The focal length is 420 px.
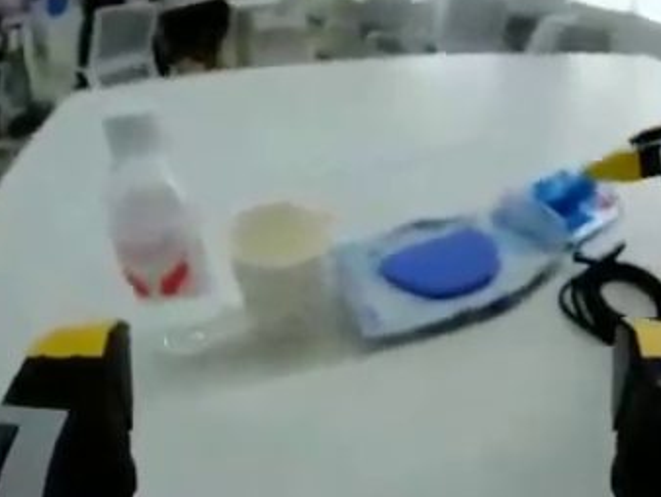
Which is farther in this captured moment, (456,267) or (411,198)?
(411,198)

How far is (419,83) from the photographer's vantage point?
2.770 feet

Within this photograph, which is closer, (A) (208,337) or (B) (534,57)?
(A) (208,337)

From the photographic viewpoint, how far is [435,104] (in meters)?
0.724

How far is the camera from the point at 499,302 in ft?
1.051

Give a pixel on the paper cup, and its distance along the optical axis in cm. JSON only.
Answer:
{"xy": [280, 259], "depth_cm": 25.4}

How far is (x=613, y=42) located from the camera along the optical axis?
193.0 cm

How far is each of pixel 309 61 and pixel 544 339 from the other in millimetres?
2824

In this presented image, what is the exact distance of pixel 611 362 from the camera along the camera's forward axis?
0.255 m

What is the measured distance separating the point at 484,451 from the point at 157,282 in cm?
21.7

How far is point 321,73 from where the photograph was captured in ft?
2.998

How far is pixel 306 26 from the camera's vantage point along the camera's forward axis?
104.97 inches

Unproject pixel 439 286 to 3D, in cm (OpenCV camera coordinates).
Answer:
(8.5, 3.2, 32.2)

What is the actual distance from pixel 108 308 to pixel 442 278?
27.7cm

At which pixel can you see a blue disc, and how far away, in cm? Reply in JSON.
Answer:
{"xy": [435, 265], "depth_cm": 34.7}

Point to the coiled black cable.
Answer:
(607, 294)

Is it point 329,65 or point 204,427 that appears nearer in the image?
point 204,427

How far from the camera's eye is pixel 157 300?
0.809 ft

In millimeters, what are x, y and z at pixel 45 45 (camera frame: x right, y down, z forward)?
(-3470, -2099, 3644)

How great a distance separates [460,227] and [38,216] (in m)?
0.478

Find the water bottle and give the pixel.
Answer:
(147, 229)
